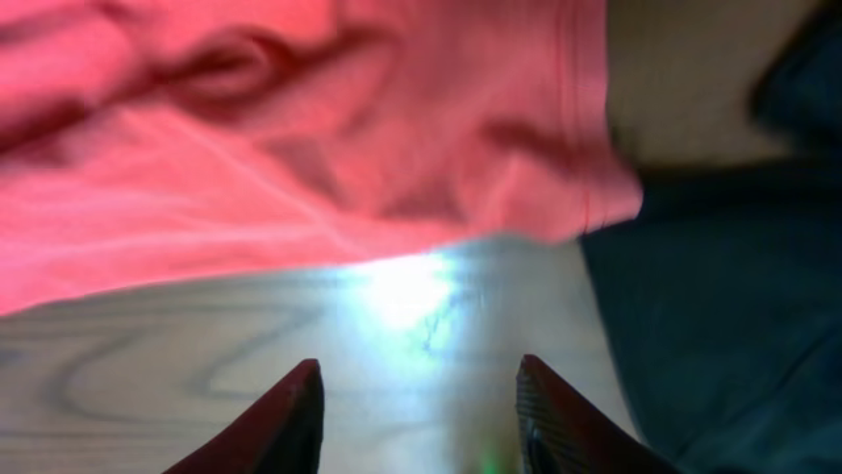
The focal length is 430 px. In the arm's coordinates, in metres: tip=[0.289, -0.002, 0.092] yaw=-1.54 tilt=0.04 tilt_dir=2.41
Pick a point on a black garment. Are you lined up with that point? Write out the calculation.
Black garment: at (717, 271)
Where the gripper would land: (424, 208)
Error right in the image ≈ 0.132 m
Error up in the image ≈ -0.025 m
Image right, in the arm's axes = (cos(yaw), sin(yaw)) = (cos(-1.54), sin(-1.54)) = (0.031, -1.000)
Image up, in the arm's axes = (-sin(yaw), cos(yaw)) = (1.000, 0.031)
Move = error right * image right + error up * image up = 0.132 * (0.031, -1.000) + (-0.025) * (1.000, 0.031) = (-0.021, -0.133) m
New position = tip + move = (0.289, -0.002) + (-0.021, -0.133) = (0.268, -0.135) m
Length of the move = sqrt((-0.021)^2 + (-0.133)^2) = 0.135 m
Lined up (within 0.02 m)? 0.135 >= 0.02, so no
